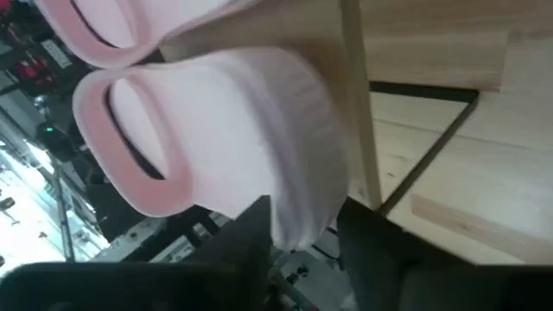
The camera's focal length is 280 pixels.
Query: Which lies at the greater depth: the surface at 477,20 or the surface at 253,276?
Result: the surface at 477,20
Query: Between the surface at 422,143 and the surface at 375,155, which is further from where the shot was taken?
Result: the surface at 422,143
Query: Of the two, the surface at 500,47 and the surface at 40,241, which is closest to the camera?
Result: the surface at 500,47
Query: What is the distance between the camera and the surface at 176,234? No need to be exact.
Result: 27 in
